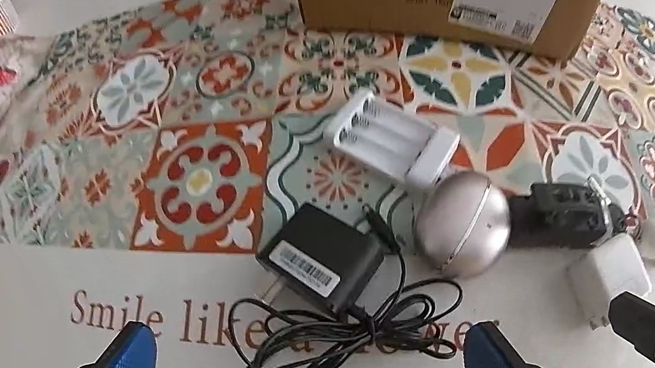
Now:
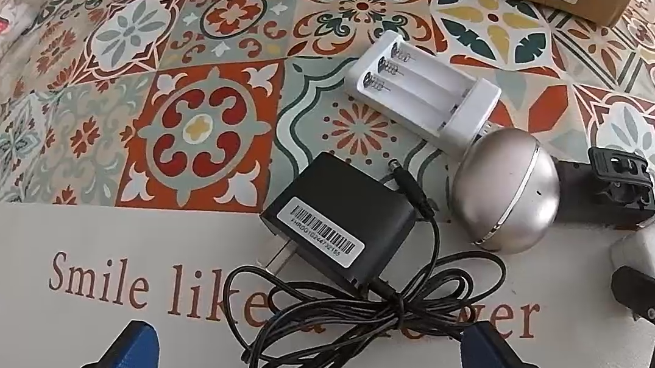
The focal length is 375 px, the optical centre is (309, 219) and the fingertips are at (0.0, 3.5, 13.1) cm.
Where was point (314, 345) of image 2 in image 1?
[302, 358]
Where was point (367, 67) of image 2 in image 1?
[342, 123]
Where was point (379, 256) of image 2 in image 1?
[353, 286]
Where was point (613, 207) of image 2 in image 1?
[564, 230]
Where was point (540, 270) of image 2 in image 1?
[497, 290]
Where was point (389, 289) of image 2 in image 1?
[363, 312]
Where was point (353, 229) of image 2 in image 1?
[331, 265]
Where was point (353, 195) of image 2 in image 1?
[331, 237]
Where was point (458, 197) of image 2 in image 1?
[420, 233]
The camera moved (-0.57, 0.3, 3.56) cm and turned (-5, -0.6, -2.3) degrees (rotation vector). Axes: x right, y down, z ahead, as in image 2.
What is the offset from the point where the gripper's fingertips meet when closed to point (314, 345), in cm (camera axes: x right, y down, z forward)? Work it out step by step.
Same point in image 1: (302, 358)
Lens distortion: too large to triangulate
Depth: about 16.6 cm
Right of the camera: about 0.2 cm
Down from the camera: about 5.8 cm
From the fingertips = (right, down, depth) - fingertips = (0.2, 5.8, 16.6) - (0.0, 3.5, 13.1) = (0.2, 2.3, 3.5) cm
Would closing now pinch that exact spot? no
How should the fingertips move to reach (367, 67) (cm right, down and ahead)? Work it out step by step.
Same point in image 1: (342, 123)
Lens distortion: too large to triangulate
Depth: about 18.9 cm
Right of the camera: about 3.1 cm
Down from the camera: about -8.2 cm
From the fingertips = (right, down, depth) - fingertips = (3.1, -8.2, 18.9) - (0.0, 3.5, 13.1) = (3.1, -11.7, 5.8) cm
Would closing now pinch that exact spot? no
